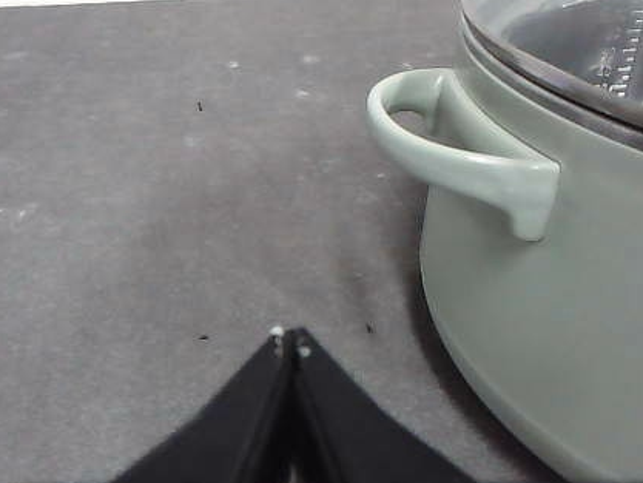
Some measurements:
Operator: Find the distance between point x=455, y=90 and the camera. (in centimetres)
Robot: 22.6cm.
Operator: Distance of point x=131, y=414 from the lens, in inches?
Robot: 10.5in.
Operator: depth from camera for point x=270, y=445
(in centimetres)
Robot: 10.0cm.
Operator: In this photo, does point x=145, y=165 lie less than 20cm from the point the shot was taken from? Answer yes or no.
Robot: No.
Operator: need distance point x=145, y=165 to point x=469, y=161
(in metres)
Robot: 0.276m.
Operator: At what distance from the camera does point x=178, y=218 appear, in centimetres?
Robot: 37.2cm.
